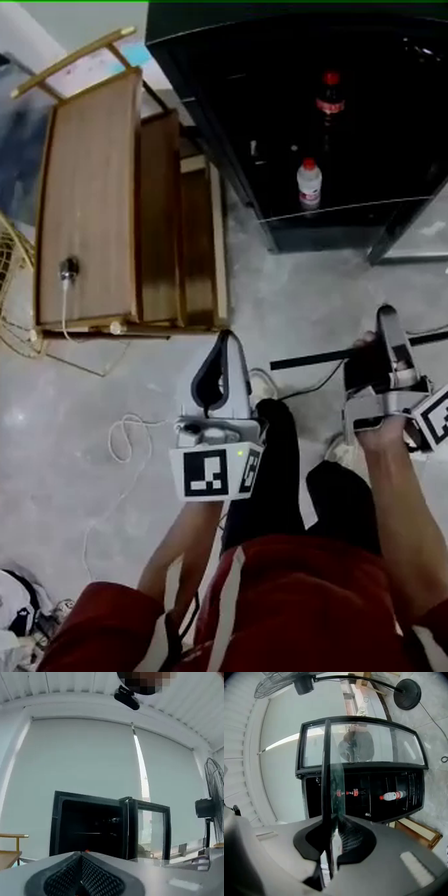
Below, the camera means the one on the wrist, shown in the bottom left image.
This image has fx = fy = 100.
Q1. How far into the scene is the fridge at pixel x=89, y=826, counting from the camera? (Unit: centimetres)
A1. 49.5 centimetres

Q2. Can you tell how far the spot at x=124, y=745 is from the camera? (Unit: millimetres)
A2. 1546 millimetres

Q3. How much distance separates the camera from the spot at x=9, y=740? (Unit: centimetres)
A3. 79.7 centimetres

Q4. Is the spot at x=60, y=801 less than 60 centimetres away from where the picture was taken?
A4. yes

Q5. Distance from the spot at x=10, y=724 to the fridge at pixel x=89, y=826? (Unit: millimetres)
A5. 1784 millimetres

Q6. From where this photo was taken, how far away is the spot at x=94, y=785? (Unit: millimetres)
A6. 1131 millimetres

